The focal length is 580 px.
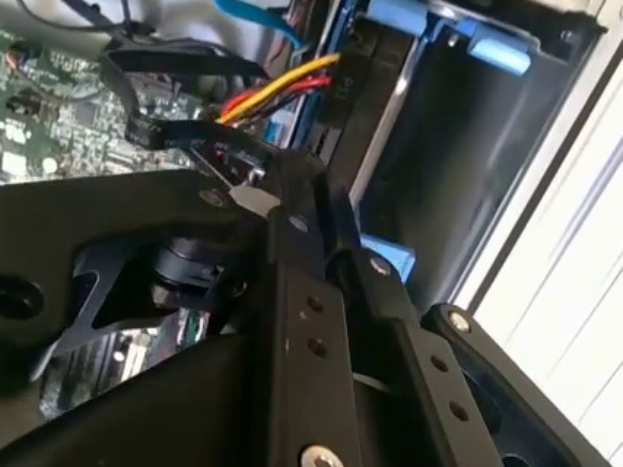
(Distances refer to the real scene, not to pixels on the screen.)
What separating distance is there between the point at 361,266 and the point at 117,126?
243 mm

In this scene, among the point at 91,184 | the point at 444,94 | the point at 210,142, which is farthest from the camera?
the point at 444,94

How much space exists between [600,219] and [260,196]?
1.003ft

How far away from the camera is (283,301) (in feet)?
0.289

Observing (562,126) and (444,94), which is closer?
(562,126)

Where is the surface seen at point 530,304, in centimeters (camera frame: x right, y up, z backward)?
(14.5, -4.7, -39.0)

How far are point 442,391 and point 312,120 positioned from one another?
113mm

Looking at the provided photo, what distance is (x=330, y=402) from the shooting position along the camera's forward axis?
0.244 feet

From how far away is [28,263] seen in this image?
0.241ft

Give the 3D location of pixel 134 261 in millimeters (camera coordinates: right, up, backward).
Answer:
(-31, -5, -101)

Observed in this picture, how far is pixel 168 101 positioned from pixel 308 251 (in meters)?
0.230

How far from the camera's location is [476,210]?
204mm

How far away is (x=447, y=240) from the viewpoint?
0.221 m

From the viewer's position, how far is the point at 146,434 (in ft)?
0.217

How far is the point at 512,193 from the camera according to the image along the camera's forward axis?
0.578 feet

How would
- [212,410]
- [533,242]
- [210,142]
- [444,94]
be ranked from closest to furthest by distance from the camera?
1. [212,410]
2. [210,142]
3. [444,94]
4. [533,242]

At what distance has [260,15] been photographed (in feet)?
0.644

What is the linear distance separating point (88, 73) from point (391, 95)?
201mm

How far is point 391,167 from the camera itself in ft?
1.084

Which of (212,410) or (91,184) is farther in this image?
(91,184)

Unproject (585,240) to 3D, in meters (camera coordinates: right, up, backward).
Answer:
(0.172, -0.004, -0.369)

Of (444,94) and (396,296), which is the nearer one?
(396,296)

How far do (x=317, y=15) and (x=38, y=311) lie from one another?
16.3 cm
